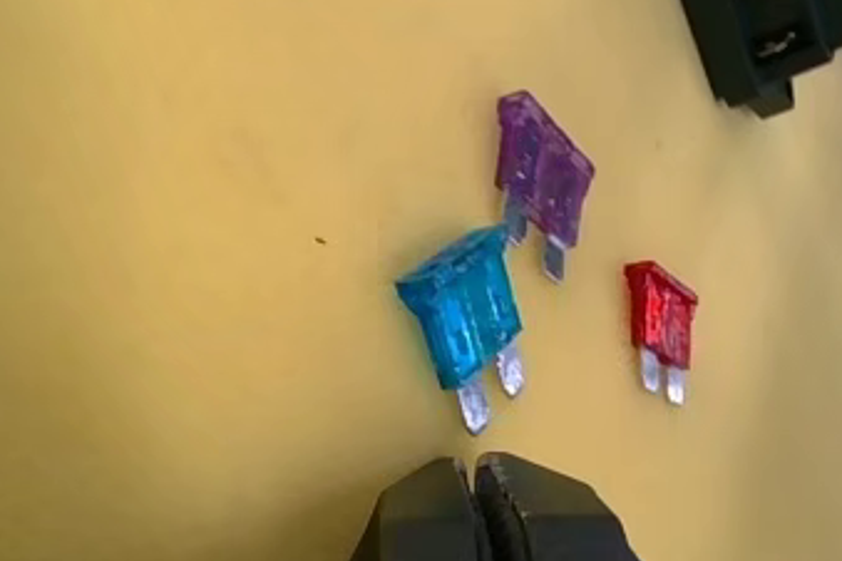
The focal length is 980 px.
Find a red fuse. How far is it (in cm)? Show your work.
Pixel: (661, 301)
Opposite edges: (658, 267), (673, 402)
Size in pixels = sqrt((673 - 658)^2 + (402 - 267)^2) = 136 px
True size ≈ 2.2 cm
Depth = focal length * true size / size in pixels = 980 * 2.2 / 136 = 15.9 cm
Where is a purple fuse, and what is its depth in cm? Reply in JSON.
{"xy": [545, 177], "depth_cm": 13.0}
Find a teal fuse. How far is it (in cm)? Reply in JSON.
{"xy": [458, 291], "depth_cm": 10.7}
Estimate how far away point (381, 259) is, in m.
0.104
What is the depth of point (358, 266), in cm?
10.0
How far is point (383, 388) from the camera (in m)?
0.100
